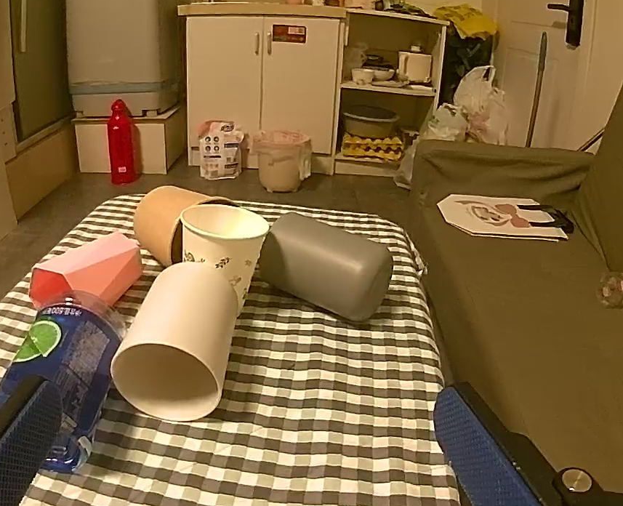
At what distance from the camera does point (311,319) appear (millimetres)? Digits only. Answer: 385
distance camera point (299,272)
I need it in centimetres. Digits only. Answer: 37.9
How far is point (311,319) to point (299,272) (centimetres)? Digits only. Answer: 4.3
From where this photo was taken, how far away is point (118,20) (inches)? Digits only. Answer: 65.4
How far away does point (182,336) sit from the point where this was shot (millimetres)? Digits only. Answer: 254
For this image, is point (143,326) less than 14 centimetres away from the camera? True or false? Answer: false
